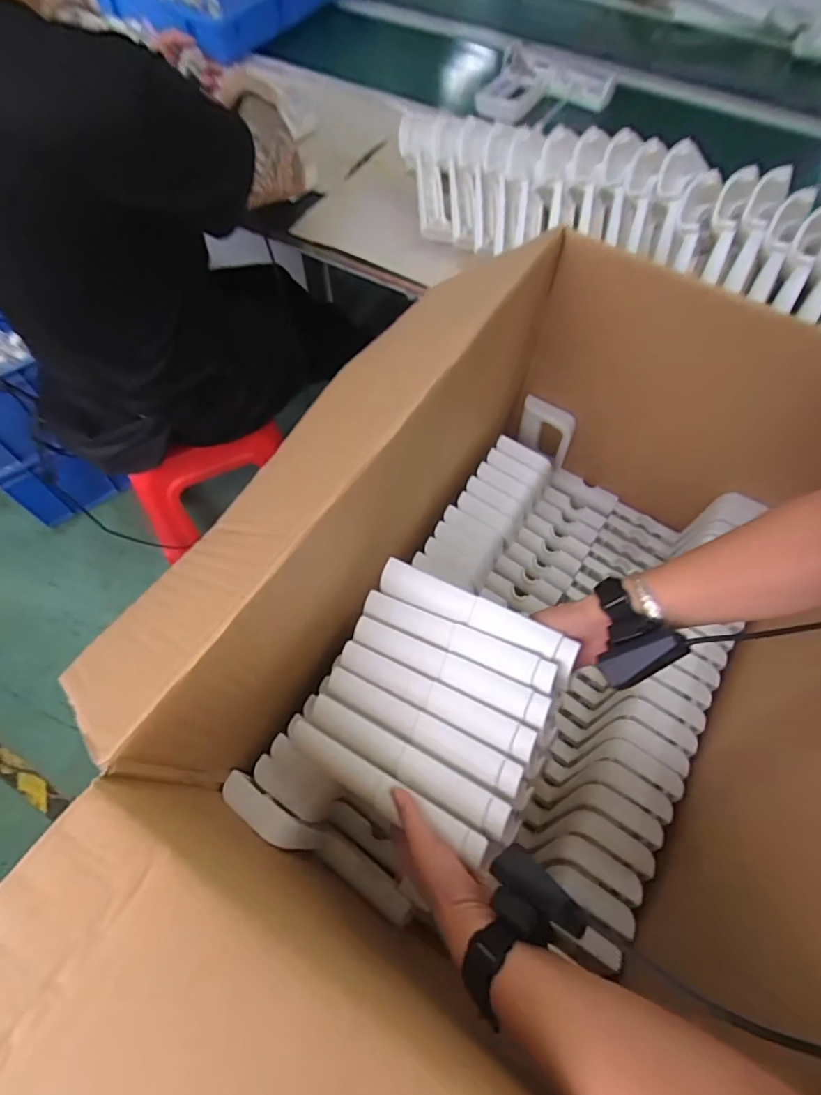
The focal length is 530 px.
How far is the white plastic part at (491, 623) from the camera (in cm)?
51.5
